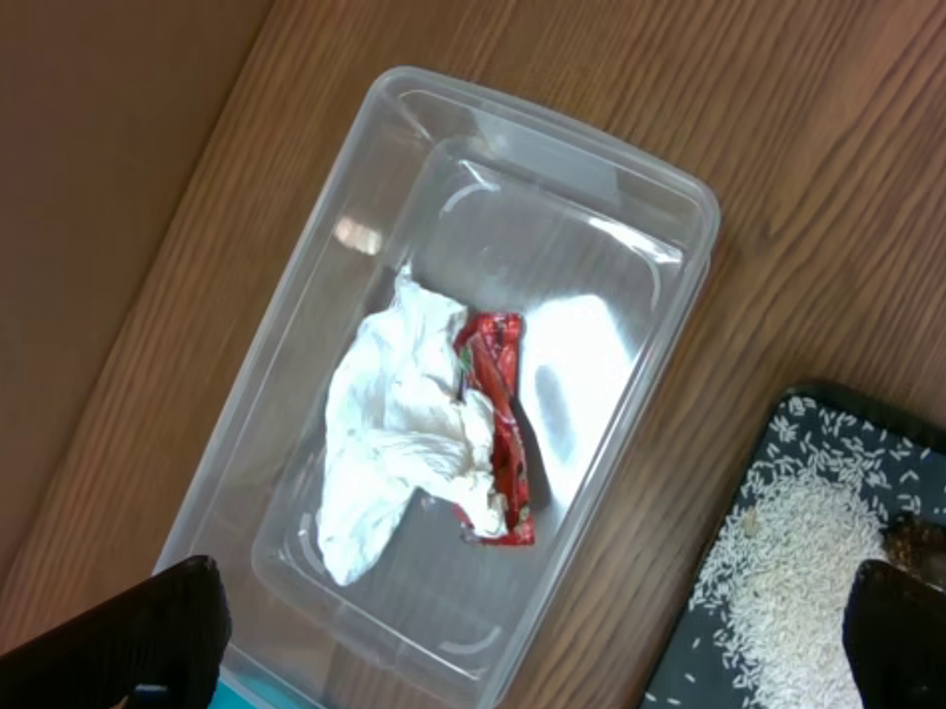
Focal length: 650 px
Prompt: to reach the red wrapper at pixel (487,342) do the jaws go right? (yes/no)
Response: No.

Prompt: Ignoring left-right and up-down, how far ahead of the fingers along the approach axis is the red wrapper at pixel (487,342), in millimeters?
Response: 285 mm.

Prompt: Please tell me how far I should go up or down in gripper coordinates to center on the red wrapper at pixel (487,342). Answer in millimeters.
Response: 82 mm down.

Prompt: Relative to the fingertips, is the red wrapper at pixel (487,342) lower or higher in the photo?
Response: Higher.

